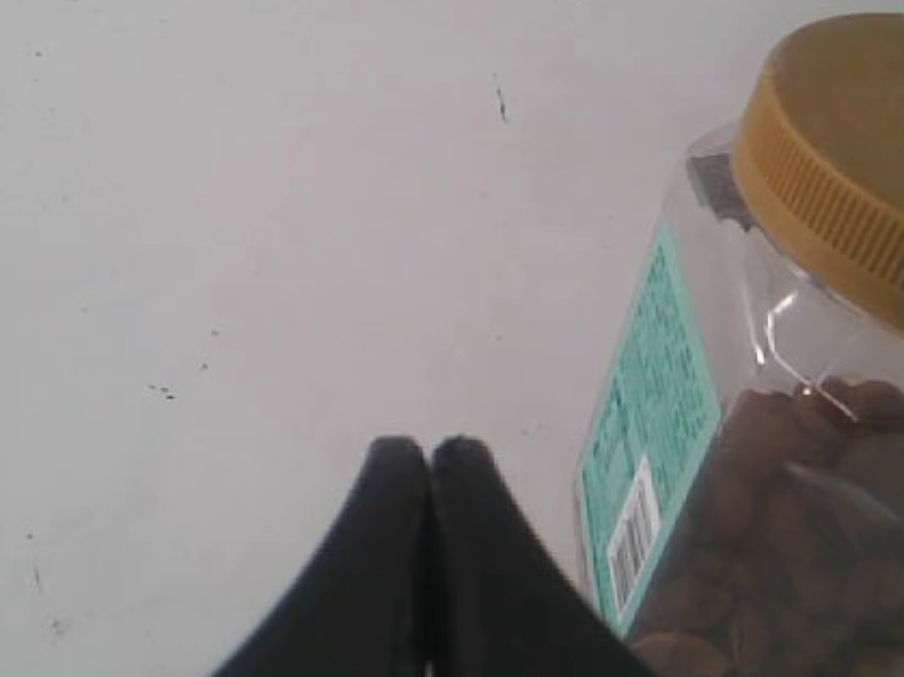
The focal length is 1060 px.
- measured fingertip distance to the jar: 0.10 m.
